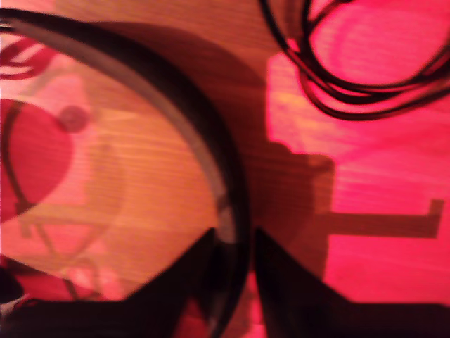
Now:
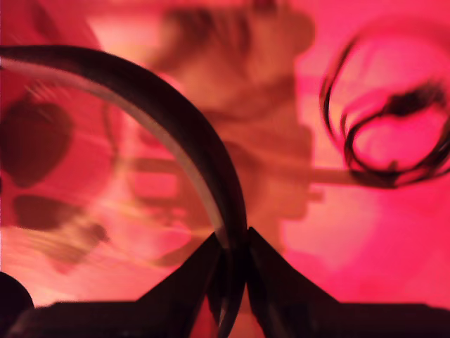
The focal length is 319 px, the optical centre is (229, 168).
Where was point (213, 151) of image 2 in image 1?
moved
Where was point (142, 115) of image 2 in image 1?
moved
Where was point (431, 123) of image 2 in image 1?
out of view
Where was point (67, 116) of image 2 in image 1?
out of view
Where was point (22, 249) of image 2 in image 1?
out of view
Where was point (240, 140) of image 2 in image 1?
hidden
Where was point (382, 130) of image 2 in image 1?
[360, 18]
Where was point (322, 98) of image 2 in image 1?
out of view
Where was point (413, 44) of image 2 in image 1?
out of view
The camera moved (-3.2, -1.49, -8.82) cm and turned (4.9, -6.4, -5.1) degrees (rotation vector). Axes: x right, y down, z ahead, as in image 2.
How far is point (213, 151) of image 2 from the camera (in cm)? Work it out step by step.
Match in image 1: it moved, so can't triangulate
Estimated depth ~ 10.9 cm
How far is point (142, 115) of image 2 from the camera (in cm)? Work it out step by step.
Match in image 1: it moved, so can't triangulate
Estimated depth ~ 10.2 cm
